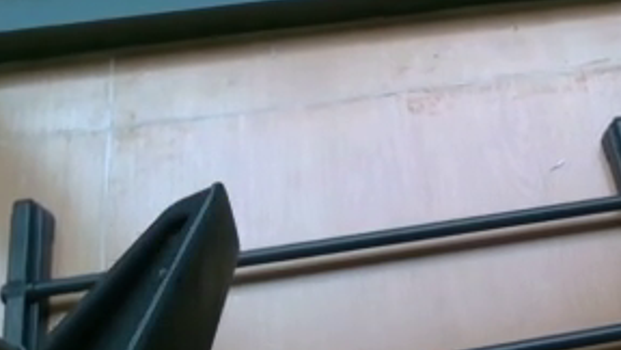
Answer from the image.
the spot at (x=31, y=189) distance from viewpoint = 98.2 cm
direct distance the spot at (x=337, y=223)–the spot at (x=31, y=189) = 39.8 cm
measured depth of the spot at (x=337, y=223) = 89.0 cm
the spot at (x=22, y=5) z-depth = 105.9 cm
